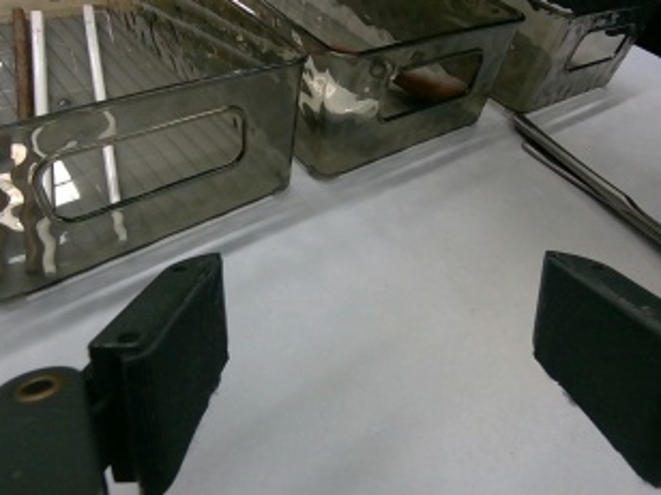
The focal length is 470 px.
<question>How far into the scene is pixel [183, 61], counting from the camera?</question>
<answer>Somewhere near 12.0 in.</answer>
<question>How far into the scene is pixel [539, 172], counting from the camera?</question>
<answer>Somewhere near 12.2 in.</answer>
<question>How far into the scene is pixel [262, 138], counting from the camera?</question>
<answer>Somewhere near 8.6 in.</answer>
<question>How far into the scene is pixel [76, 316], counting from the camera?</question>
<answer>Somewhere near 7.5 in.</answer>
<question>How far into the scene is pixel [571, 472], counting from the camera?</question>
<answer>Somewhere near 6.9 in.</answer>
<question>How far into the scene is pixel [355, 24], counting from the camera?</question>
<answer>Somewhere near 16.2 in.</answer>
